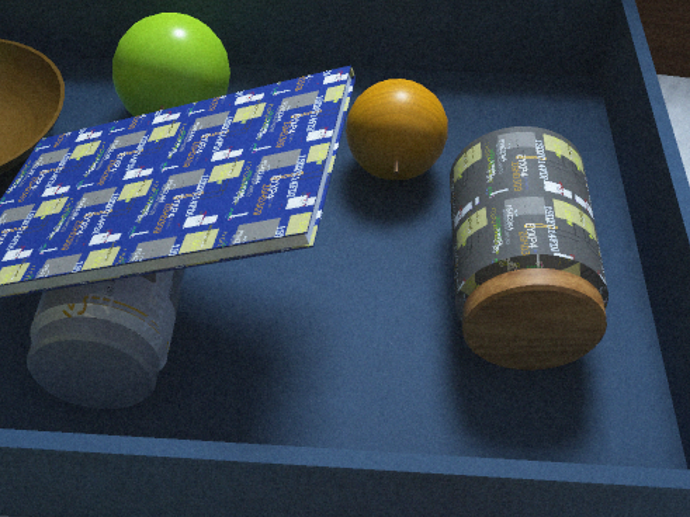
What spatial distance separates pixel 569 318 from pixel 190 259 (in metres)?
0.21

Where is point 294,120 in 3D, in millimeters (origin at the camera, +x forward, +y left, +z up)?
(494, 27, 75)

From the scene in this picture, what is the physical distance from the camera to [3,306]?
0.56 metres

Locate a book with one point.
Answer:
(163, 191)

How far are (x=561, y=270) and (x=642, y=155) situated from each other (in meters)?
0.16

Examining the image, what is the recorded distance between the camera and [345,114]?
49.8 cm

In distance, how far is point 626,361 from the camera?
1.802ft

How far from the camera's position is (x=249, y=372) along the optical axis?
537 millimetres

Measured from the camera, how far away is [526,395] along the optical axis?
1.746ft

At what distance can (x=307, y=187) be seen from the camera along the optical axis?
1.446 ft

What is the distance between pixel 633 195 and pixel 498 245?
0.17m

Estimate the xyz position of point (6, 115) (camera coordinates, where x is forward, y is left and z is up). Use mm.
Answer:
(679, 256, 108)

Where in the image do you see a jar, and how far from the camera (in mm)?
(526, 250), 494 mm

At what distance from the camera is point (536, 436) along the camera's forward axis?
0.52m

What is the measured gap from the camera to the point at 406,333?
0.56m
